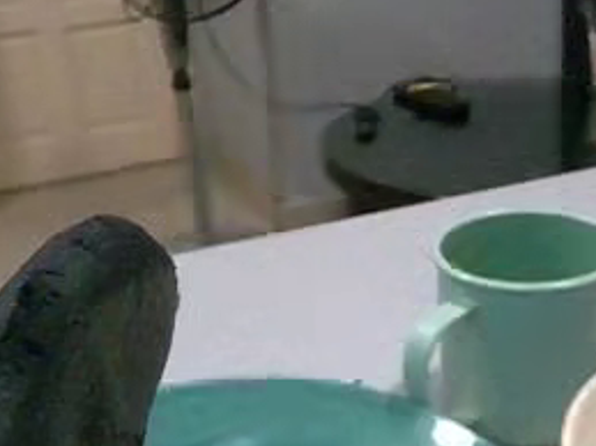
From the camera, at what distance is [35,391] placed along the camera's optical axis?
2.79 inches

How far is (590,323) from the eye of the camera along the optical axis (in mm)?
346

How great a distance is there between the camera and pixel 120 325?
3.39 inches

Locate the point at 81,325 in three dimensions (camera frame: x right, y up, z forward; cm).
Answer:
(-1.7, -0.8, 7.9)

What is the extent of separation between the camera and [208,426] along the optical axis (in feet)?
1.20

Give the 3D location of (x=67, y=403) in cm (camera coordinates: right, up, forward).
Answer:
(-1.7, -1.4, 7.5)

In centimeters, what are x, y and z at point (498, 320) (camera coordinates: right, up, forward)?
(7.5, -3.7, 34.5)

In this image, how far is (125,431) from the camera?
8.7 cm

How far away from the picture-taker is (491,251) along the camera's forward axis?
0.41m

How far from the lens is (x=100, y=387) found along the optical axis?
81 millimetres

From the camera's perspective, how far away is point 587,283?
337 millimetres

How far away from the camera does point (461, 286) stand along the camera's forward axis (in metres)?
0.35
